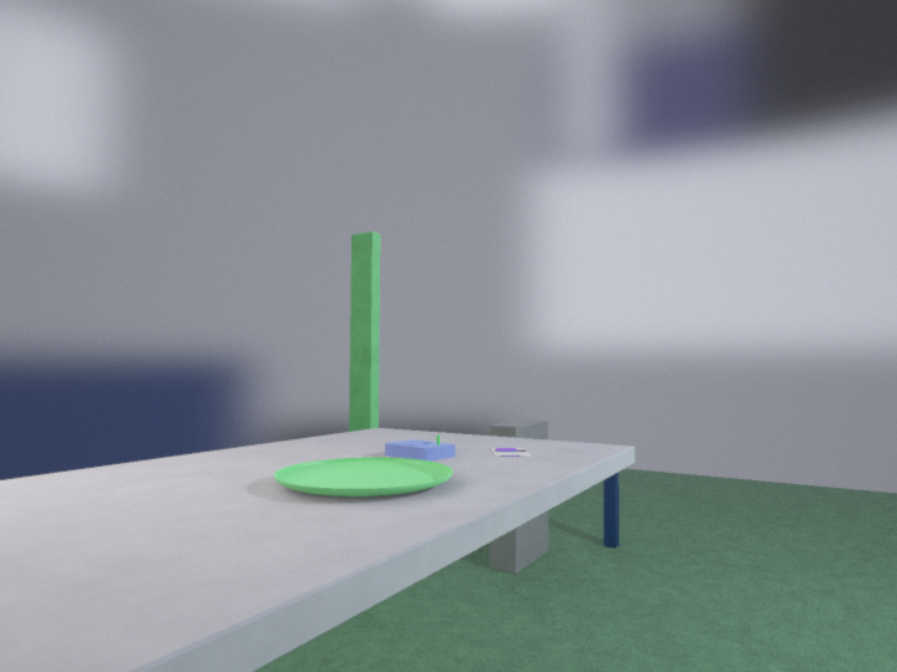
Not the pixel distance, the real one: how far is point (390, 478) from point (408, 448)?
17cm
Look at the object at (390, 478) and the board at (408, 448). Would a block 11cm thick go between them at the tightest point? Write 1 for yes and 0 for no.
0
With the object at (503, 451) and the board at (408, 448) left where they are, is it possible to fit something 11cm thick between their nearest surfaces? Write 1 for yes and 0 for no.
0
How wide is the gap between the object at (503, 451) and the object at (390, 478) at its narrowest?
17cm
